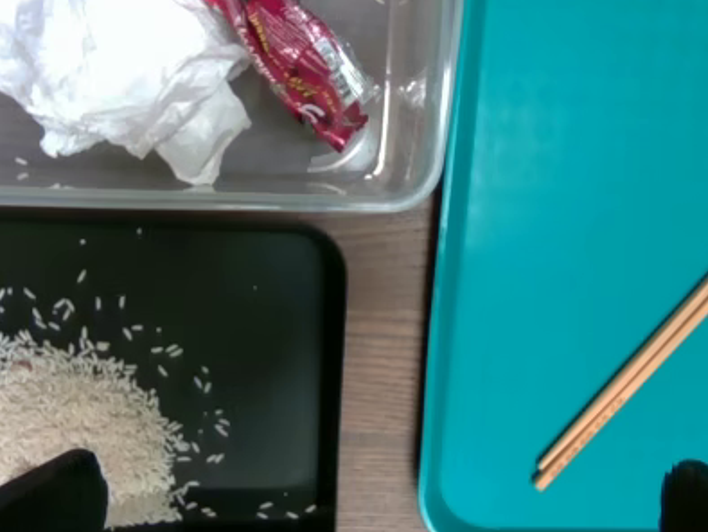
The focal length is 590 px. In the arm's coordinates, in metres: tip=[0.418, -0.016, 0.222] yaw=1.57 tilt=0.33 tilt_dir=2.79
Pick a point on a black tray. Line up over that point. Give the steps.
Black tray: at (313, 383)
Going straight down, the gripper lands at: (335, 280)
Gap right in the picture ~ -0.013 m
Gap up in the picture ~ -0.058 m
Picture right, in the arm's axes = (cos(yaw), sin(yaw)) = (cos(1.57), sin(1.57)) = (0.001, 1.000)
Picture up, in the arm's axes = (-sin(yaw), cos(yaw)) = (-1.000, 0.001)
Move = gap right * picture right + gap up * picture up = -0.013 * (0.001, 1.000) + (-0.058) * (-1.000, 0.001) = (0.058, -0.013) m
New position = tip + move = (0.418, -0.016) + (0.058, -0.013) = (0.476, -0.029) m
Length of the move = sqrt(0.058**2 + (-0.013)**2) = 0.059 m
Lined up already (within 0.02 m)? 0.059 >= 0.02, so no
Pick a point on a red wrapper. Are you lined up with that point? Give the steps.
Red wrapper: at (281, 42)
Going straight down, the gripper lands at: (335, 280)
Gap right in the picture ~ -0.025 m
Gap up in the picture ~ 0.114 m
Picture right, in the arm's axes = (cos(yaw), sin(yaw)) = (cos(1.57), sin(1.57)) = (0.001, 1.000)
Picture up, in the arm's axes = (-sin(yaw), cos(yaw)) = (-1.000, 0.001)
Move = gap right * picture right + gap up * picture up = -0.025 * (0.001, 1.000) + 0.114 * (-1.000, 0.001) = (-0.114, -0.025) m
New position = tip + move = (0.418, -0.016) + (-0.114, -0.025) = (0.304, -0.041) m
Length of the move = sqrt((-0.114)**2 + (-0.025)**2) = 0.117 m
Lined up (within 0.02 m)? 0.117 >= 0.02, so no
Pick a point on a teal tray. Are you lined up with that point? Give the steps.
Teal tray: at (620, 60)
Going straight down, the gripper lands at: (335, 280)
Gap right in the picture ~ 0.153 m
Gap up in the picture ~ 0.119 m
Picture right, in the arm's axes = (cos(yaw), sin(yaw)) = (cos(1.57), sin(1.57)) = (0.001, 1.000)
Picture up, in the arm's axes = (-sin(yaw), cos(yaw)) = (-1.000, 0.001)
Move = gap right * picture right + gap up * picture up = 0.153 * (0.001, 1.000) + 0.119 * (-1.000, 0.001) = (-0.119, 0.153) m
New position = tip + move = (0.418, -0.016) + (-0.119, 0.153) = (0.299, 0.137) m
Length of the move = sqrt((-0.119)**2 + 0.153**2) = 0.194 m
Lined up (within 0.02 m)? 0.194 >= 0.02, so no
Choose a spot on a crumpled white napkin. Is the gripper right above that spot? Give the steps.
Crumpled white napkin: at (97, 51)
Going straight down, the gripper lands at: (335, 280)
Gap right in the picture ~ -0.100 m
Gap up in the picture ~ 0.105 m
Picture right, in the arm's axes = (cos(yaw), sin(yaw)) = (cos(1.57), sin(1.57)) = (0.001, 1.000)
Picture up, in the arm's axes = (-sin(yaw), cos(yaw)) = (-1.000, 0.001)
Move = gap right * picture right + gap up * picture up = -0.100 * (0.001, 1.000) + 0.105 * (-1.000, 0.001) = (-0.105, -0.100) m
New position = tip + move = (0.418, -0.016) + (-0.105, -0.100) = (0.313, -0.116) m
Length of the move = sqrt((-0.105)**2 + (-0.100)**2) = 0.145 m
Lined up (within 0.02 m)? 0.145 >= 0.02, so no
